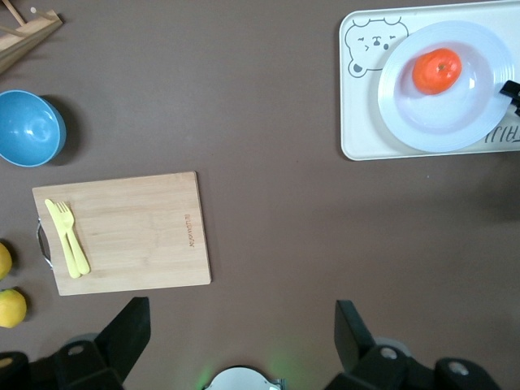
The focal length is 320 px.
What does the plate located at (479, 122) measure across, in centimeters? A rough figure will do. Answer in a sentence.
Measured across, the plate located at (479, 122) comes to 23 centimeters.
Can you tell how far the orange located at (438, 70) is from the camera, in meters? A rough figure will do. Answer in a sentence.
The z-distance from the camera to the orange located at (438, 70) is 0.53 meters.
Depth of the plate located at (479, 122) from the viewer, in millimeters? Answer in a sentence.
The range from the camera to the plate located at (479, 122) is 600 millimeters.
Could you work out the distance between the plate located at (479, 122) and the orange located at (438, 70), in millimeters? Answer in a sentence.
The distance of the plate located at (479, 122) from the orange located at (438, 70) is about 155 millimeters.
